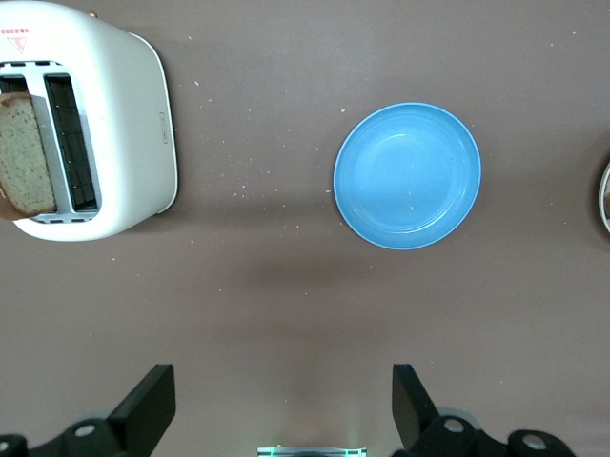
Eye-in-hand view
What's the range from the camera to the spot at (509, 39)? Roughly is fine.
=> Its depth is about 47 centimetres.
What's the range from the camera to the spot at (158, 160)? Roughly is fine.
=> Its depth is about 44 centimetres.
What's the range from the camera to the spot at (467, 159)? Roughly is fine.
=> Its depth is about 50 centimetres.
